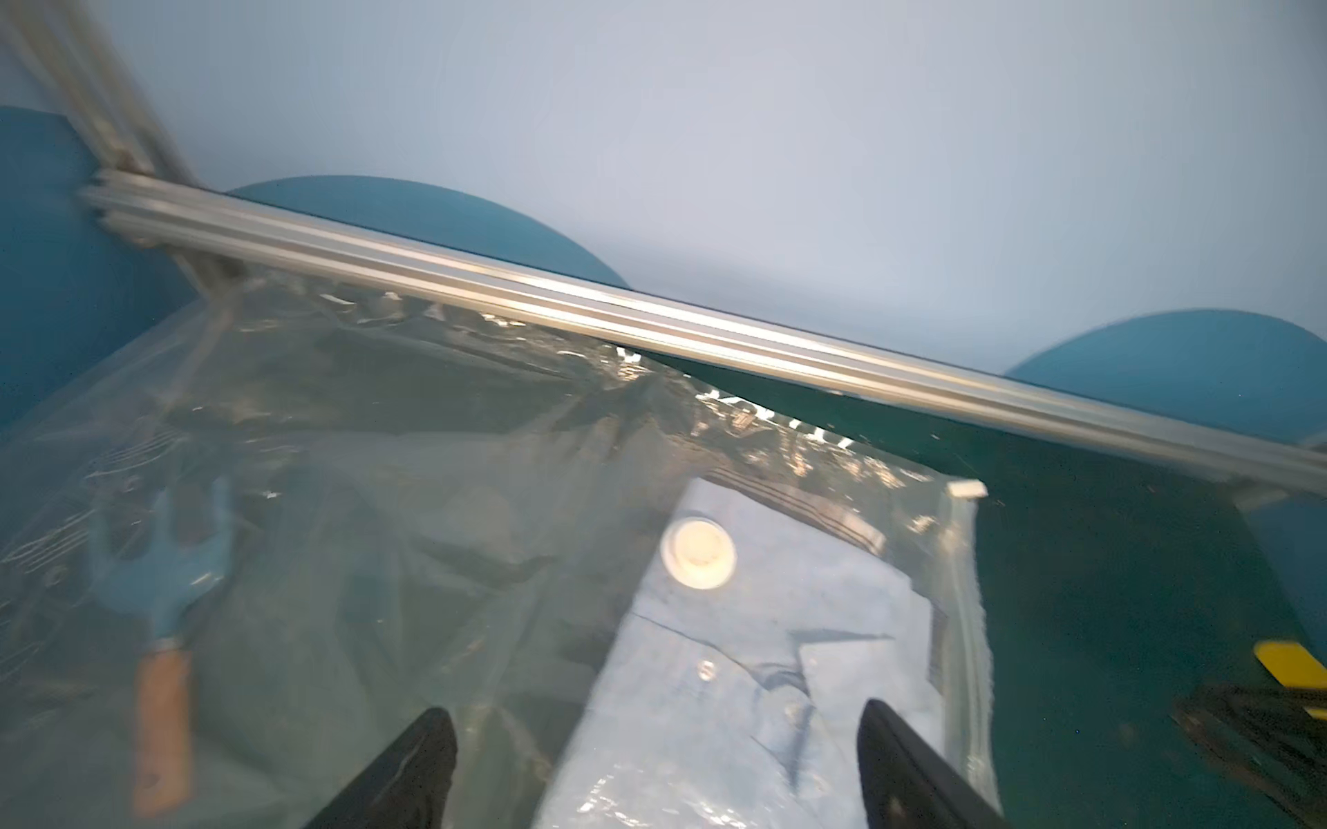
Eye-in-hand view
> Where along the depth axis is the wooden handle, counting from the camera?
about 266mm
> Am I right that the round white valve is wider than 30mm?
yes
